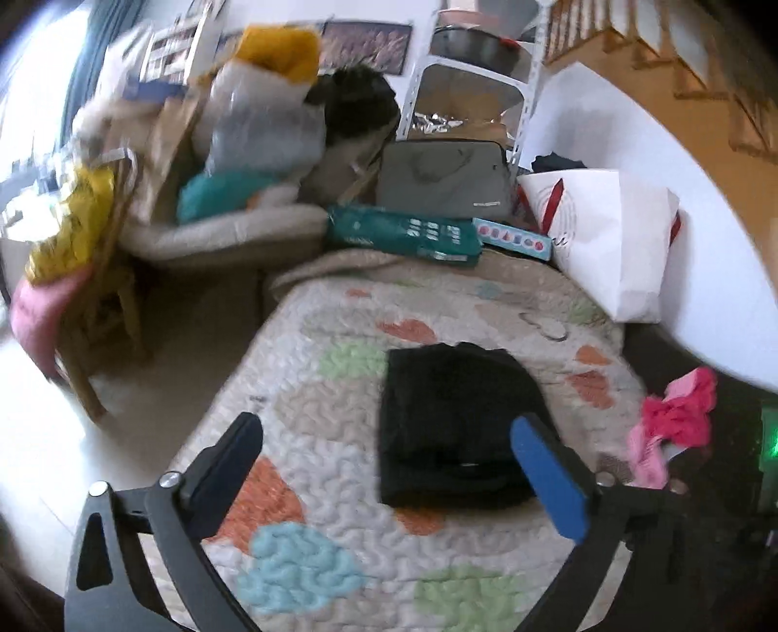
Question: What's your best estimate of how long the green packet at (371, 227) is? Round it. Say it as you would aloud.
Answer: thirty-two centimetres

Question: Between the patterned quilt at (309, 549) and the green packet at (371, 227), which is nearer the lens?
Answer: the patterned quilt

